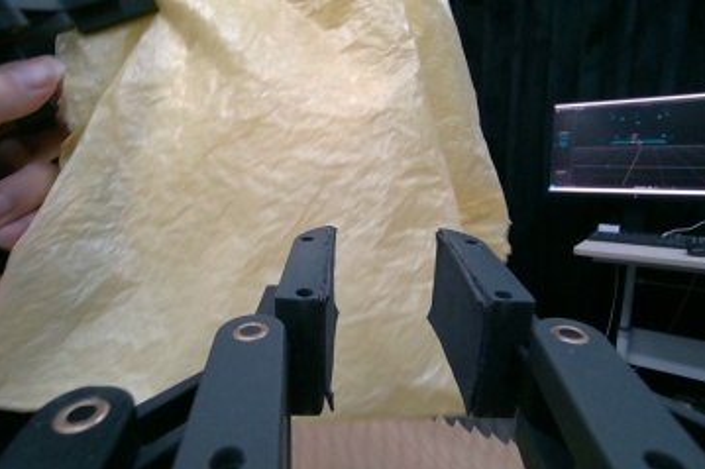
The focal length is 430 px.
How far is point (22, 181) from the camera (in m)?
0.17
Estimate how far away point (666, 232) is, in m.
1.50
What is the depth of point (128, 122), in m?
0.19
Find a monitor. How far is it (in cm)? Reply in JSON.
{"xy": [660, 146], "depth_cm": 147.7}
